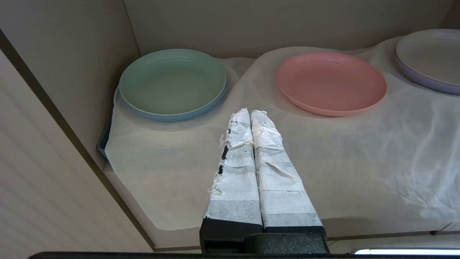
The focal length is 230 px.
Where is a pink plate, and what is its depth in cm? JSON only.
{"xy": [331, 81], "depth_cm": 47.1}
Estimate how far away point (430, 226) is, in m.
0.616
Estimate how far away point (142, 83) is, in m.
0.458
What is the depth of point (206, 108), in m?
0.403
